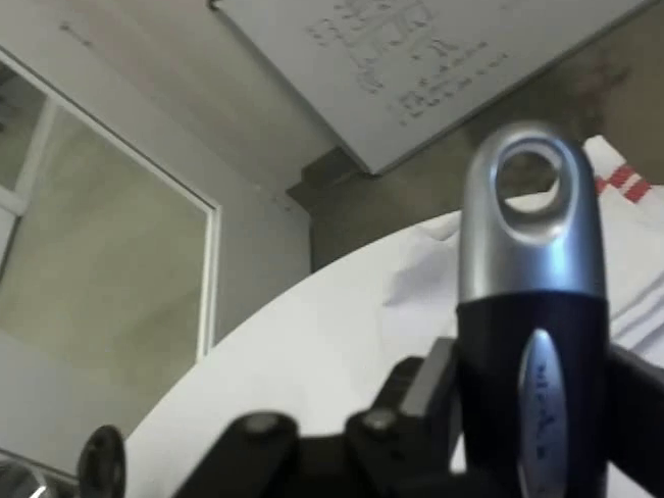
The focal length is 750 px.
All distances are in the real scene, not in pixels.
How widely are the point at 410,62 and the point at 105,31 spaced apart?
2.412 ft

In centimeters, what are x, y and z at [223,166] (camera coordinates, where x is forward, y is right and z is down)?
(198.0, -27.7, -21.1)

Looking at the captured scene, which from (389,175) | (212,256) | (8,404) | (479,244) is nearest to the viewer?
(479,244)

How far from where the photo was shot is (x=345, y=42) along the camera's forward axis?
1.900 m

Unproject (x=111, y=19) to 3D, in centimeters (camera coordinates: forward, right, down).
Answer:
(183.3, -51.2, -53.4)

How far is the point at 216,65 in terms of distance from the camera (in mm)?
1949

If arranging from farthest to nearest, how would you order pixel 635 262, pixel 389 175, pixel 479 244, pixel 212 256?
pixel 389 175 → pixel 212 256 → pixel 635 262 → pixel 479 244

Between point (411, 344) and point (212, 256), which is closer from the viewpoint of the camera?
point (411, 344)

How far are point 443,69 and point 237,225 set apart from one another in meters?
0.660

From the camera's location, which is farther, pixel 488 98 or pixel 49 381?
pixel 488 98

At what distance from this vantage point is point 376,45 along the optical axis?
1904 millimetres

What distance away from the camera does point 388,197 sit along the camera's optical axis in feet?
6.619

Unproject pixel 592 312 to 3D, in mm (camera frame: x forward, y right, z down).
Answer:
(148, 53, 13)

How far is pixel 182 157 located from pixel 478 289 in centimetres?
178.1

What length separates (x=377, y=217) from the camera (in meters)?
1.996

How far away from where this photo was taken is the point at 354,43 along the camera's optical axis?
6.233ft

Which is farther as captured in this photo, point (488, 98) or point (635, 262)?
point (488, 98)

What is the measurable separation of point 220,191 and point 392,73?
0.532m

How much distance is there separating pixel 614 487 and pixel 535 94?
1.595 m

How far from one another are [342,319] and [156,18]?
1.416 meters

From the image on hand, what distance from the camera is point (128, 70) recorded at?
73.46 inches

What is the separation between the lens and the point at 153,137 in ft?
5.993

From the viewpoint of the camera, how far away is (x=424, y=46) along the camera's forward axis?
190.4cm
